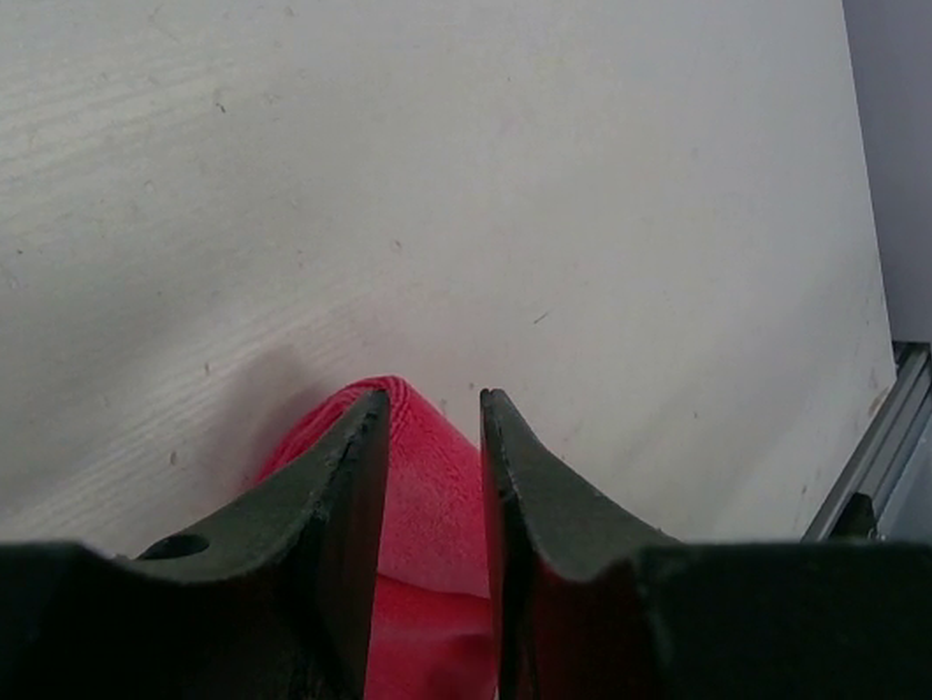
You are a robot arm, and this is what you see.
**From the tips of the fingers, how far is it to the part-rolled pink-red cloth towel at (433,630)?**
about 13.5 centimeters

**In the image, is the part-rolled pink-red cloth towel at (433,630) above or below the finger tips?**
below

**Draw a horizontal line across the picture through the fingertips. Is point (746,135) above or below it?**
above

